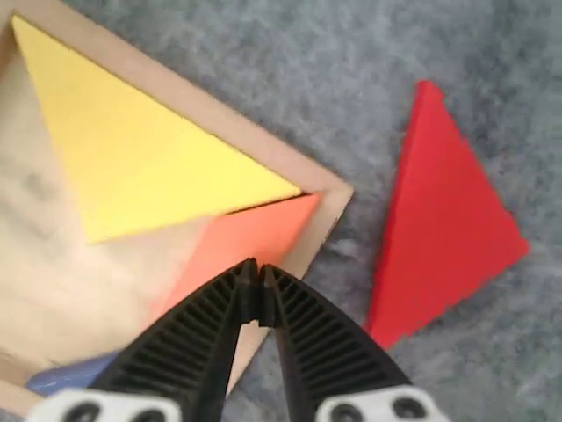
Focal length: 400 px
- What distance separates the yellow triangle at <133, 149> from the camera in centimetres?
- 12.3 cm
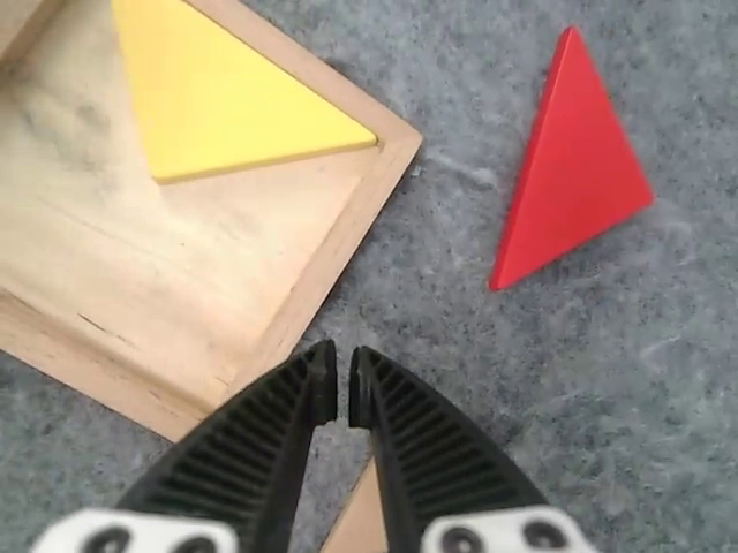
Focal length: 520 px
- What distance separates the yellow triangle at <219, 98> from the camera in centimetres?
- 16.1 cm
